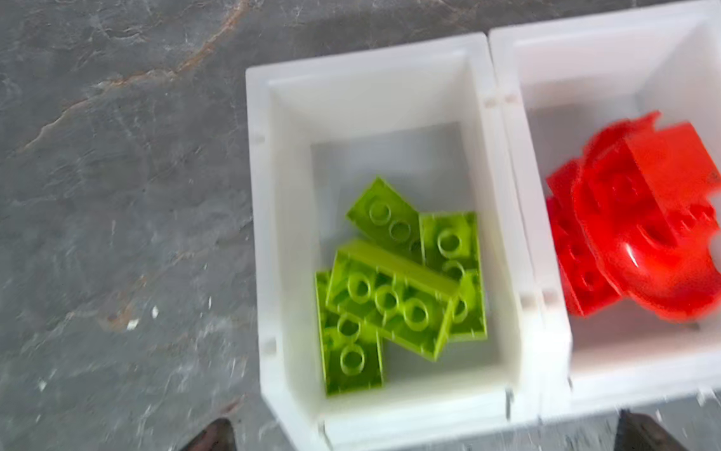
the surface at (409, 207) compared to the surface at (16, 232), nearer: the surface at (409, 207)
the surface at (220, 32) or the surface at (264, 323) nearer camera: the surface at (264, 323)
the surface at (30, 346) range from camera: 29.8cm
